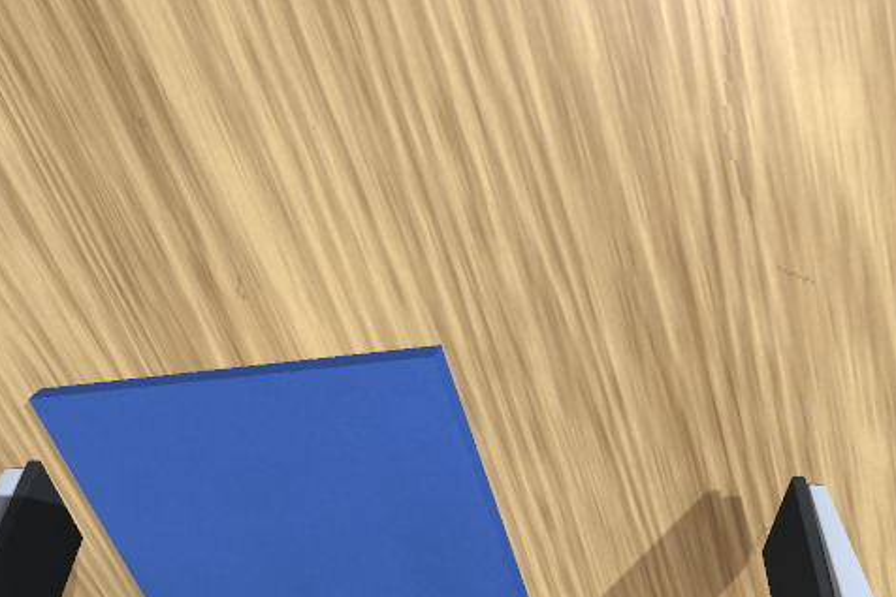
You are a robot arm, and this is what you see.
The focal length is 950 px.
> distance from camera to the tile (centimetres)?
About 15.5 cm
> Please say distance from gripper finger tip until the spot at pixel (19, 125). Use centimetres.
About 7.7 cm
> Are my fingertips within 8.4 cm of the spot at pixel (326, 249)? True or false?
True
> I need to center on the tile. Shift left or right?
Left
